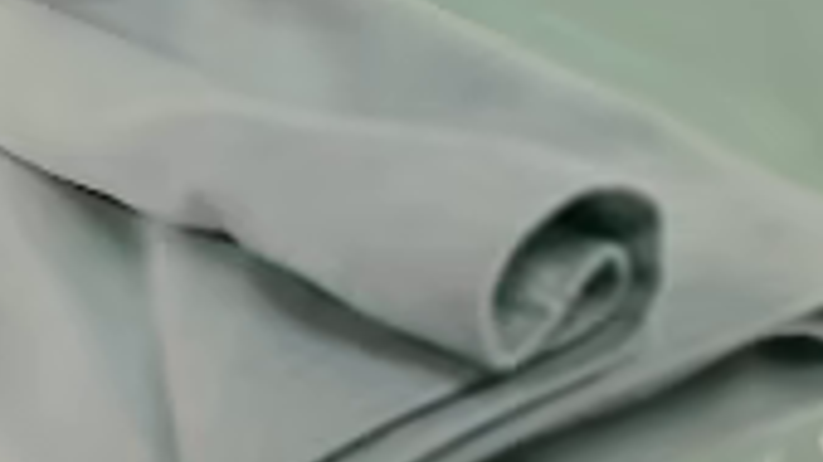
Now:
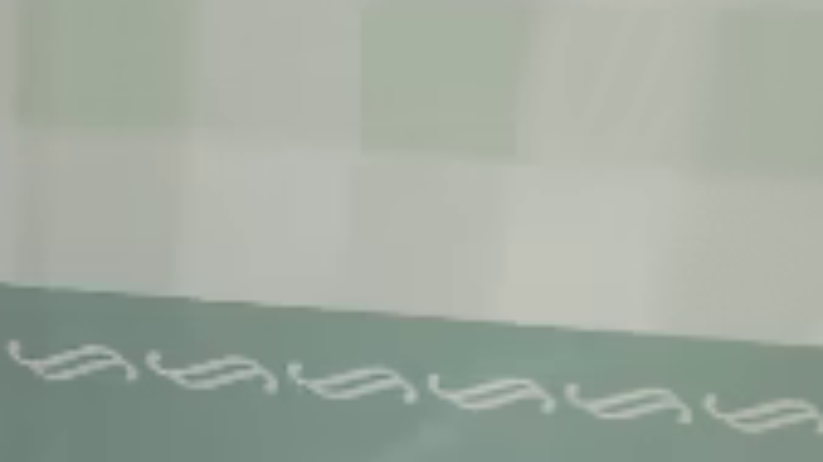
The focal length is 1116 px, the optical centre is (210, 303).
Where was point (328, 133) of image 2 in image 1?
out of view
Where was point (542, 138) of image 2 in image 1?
out of view
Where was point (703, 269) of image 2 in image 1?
out of view
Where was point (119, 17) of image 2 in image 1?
out of view
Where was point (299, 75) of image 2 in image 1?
out of view
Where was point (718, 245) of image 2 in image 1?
out of view
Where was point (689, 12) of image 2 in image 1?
out of view
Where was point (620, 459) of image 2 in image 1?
out of view
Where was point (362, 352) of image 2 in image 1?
out of view
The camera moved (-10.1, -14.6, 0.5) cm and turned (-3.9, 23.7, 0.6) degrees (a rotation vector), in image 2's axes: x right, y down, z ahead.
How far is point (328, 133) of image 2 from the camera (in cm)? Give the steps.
Same point in image 1: out of view, so can't triangulate
Depth by eye ≈ 28.2 cm
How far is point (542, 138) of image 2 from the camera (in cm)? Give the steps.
Same point in image 1: out of view, so can't triangulate
Depth by eye ≈ 28.3 cm
